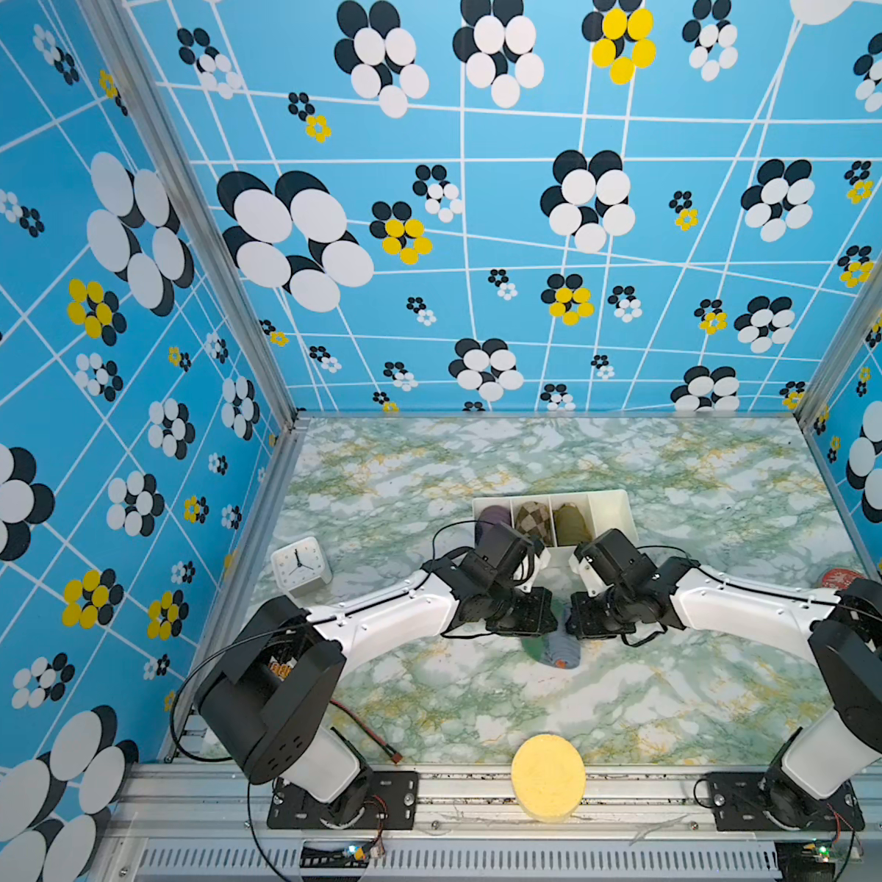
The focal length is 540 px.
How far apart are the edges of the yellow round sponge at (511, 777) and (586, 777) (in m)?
0.102
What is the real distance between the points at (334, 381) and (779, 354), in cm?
95.7
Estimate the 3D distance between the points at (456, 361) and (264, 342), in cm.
39.1
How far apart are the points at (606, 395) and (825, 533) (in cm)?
51.9
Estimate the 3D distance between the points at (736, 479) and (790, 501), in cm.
10.9
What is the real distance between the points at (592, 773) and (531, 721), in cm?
11.1
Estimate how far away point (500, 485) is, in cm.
110.1
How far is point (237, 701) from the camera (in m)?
0.454
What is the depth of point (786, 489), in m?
1.094
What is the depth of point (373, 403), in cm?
124.6
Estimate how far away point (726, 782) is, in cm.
76.1
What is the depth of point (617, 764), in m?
0.787
